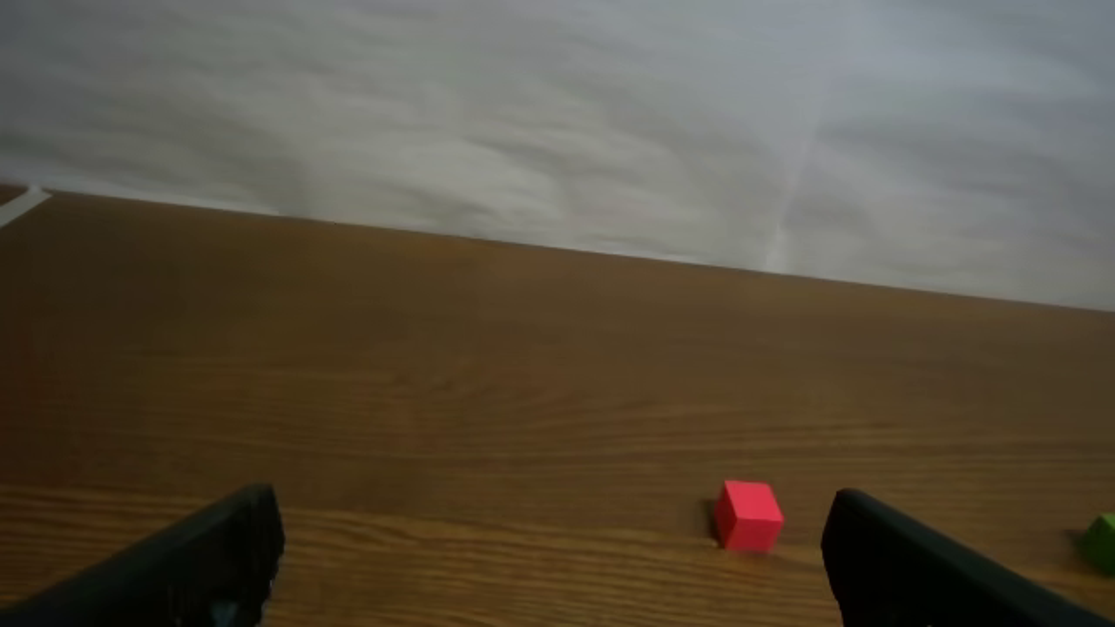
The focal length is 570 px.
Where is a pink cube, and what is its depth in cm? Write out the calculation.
Position in the image: (748, 512)
Opposite edges: (744, 551), (752, 481)
Apparent size = √((752 − 744)² + (551 − 481)²) = 70 px
Actual size ≈ 3.8 cm
Depth = focal length × actual size / apparent size = 570 × 3.8 / 70 = 30.9 cm
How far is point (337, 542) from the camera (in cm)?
28.6
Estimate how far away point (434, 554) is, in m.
0.286
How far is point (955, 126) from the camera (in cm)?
57.3
